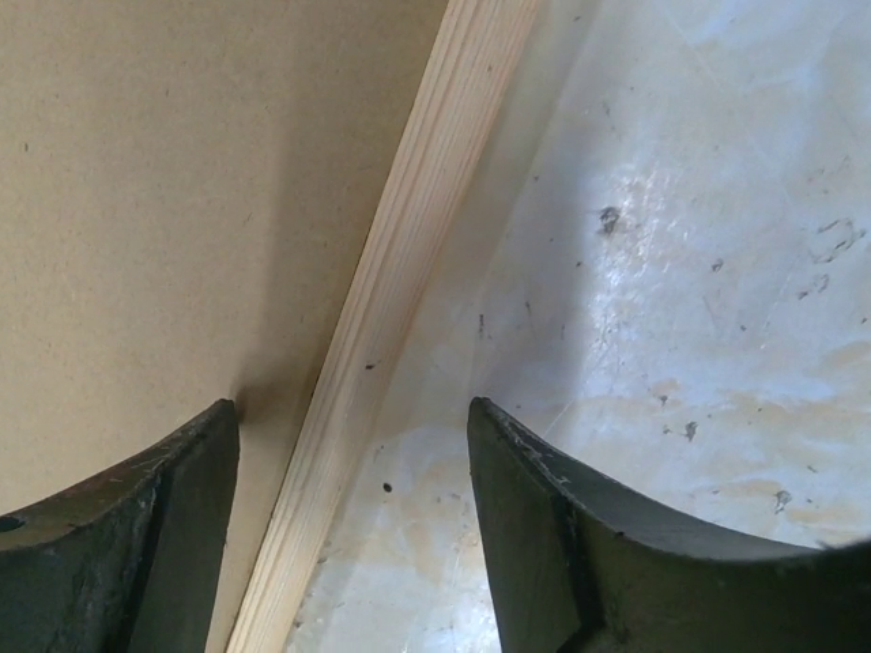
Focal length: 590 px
Only counting the approach direction, the backing board seen at x=64, y=204 is forward of the fingertip plane by 1.6 in.
To grasp the backing board seen at x=64, y=204, the jaws have to slide left.
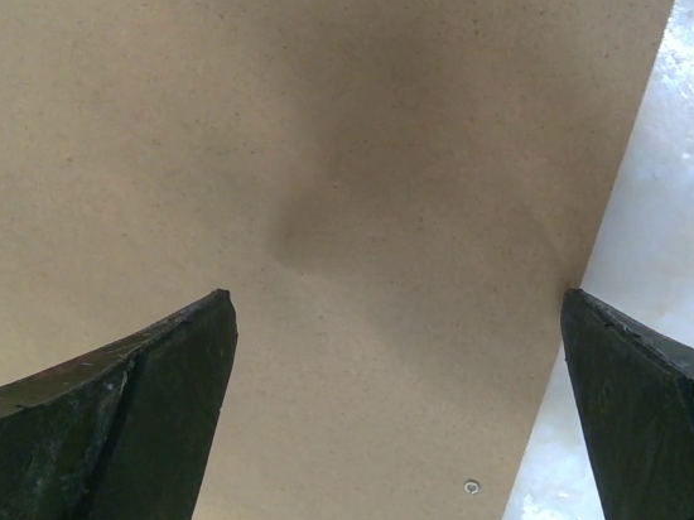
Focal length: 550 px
Only counting the approach direction, the board seen at x=256, y=107 is forward of the fingertip plane by 1.7 in.
To grasp the board seen at x=256, y=107, the jaws have to slide left.
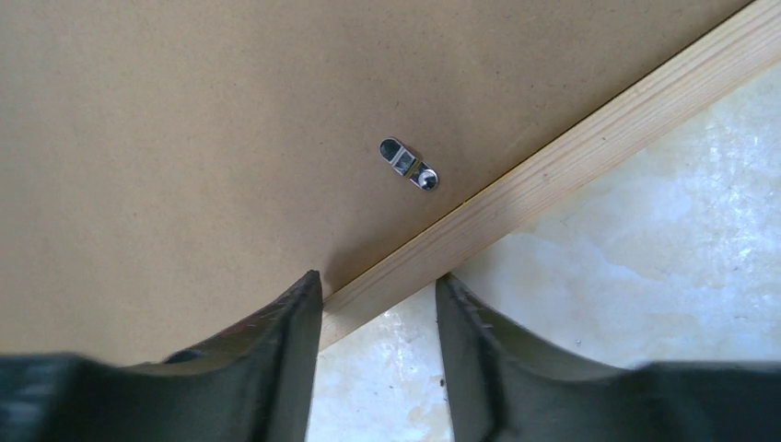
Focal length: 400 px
Only counting the approach direction, the small metal turn-clip seen at x=410, y=165 is forward of the fingertip plane by 1.0 in.
To grasp the small metal turn-clip seen at x=410, y=165, the jaws have to slide right.
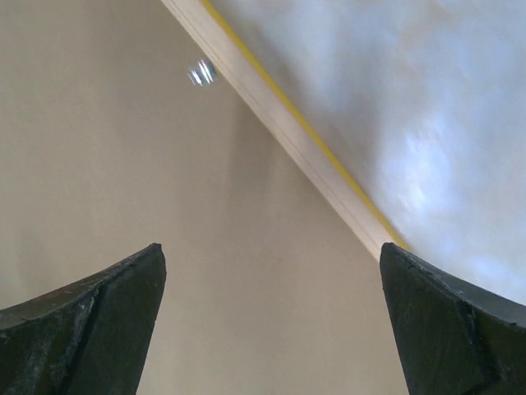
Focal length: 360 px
Only counting the approach direction, the backing board seen at x=98, y=164 is forward of the fingertip plane by 3.4 in.
To grasp the backing board seen at x=98, y=164, the jaws have to slide left.
